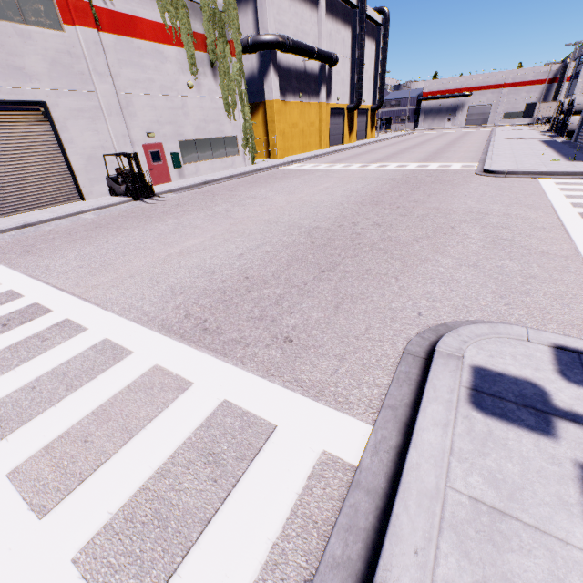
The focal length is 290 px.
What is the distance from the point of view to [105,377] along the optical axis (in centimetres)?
427

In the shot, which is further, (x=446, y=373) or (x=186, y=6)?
(x=186, y=6)

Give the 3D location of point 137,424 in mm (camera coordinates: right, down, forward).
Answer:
(-1878, 1612, 3545)

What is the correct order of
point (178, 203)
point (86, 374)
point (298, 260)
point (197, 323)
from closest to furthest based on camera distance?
1. point (86, 374)
2. point (197, 323)
3. point (298, 260)
4. point (178, 203)

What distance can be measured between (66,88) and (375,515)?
19.9m

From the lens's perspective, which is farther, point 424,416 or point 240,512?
point 424,416

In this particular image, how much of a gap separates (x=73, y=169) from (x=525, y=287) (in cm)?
1908

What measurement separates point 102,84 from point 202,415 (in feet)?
61.4

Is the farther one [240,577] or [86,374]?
[86,374]

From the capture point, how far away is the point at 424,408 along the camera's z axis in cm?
315

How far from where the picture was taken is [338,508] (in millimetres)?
2633

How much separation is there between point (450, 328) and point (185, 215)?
11240 millimetres

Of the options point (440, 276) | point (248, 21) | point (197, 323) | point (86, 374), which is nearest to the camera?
point (86, 374)

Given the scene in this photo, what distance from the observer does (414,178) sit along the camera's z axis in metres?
16.8

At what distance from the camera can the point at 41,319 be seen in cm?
581

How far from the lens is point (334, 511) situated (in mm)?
2615

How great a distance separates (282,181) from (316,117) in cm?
2107

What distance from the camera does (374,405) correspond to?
3559 millimetres

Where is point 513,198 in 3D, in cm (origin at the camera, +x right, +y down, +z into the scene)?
(881, -371, 1158)

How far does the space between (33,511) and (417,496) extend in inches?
139

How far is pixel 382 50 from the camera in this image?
43.8 metres

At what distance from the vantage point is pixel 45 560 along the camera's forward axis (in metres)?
2.44

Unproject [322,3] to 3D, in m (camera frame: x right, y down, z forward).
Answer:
(3.22, -29.55, 29.88)
